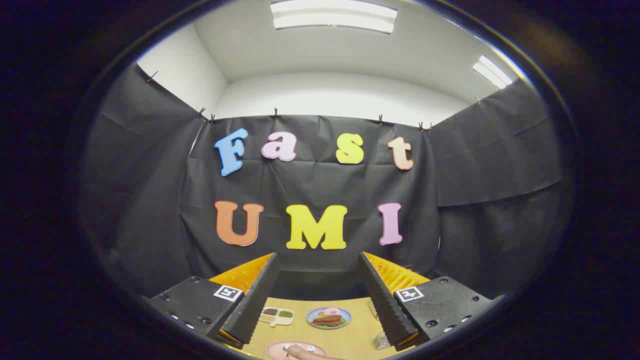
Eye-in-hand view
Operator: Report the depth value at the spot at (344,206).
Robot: 94.7 centimeters
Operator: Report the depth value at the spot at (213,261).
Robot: 71.4 centimeters
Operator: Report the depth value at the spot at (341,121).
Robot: 119.6 centimeters
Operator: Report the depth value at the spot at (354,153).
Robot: 107.8 centimeters
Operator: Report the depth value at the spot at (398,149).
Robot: 110.2 centimeters
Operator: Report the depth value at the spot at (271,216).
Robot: 88.5 centimeters
